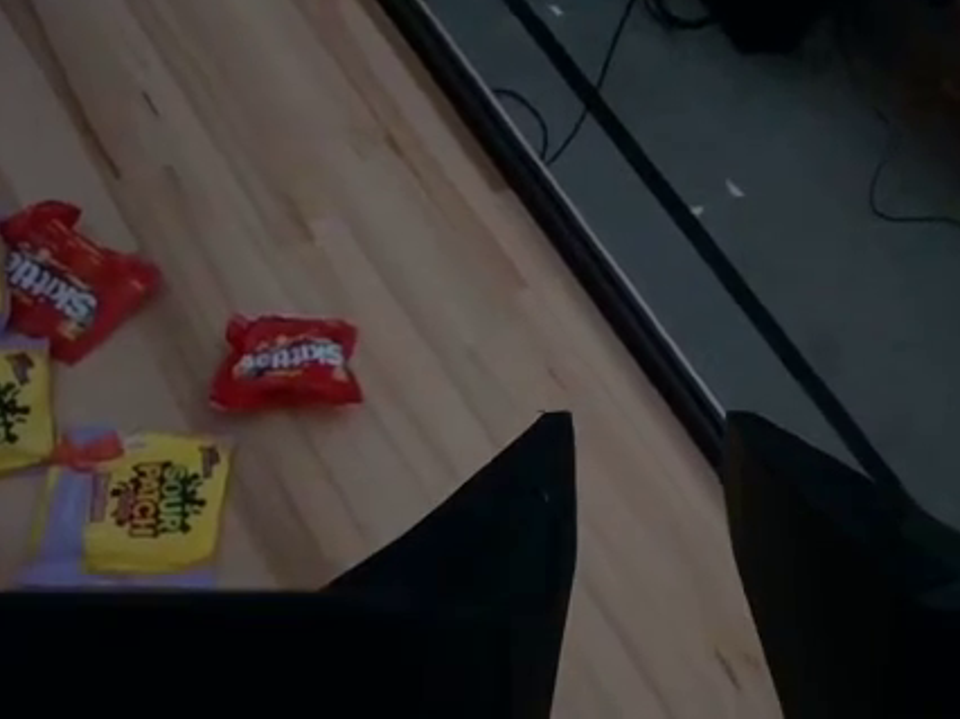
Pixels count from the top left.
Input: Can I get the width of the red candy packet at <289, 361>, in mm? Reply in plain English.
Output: About 67 millimetres.
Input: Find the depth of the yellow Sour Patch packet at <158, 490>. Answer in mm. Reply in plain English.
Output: Somewhere near 367 millimetres.
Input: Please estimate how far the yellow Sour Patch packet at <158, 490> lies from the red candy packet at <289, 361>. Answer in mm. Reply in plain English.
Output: They're about 92 millimetres apart.
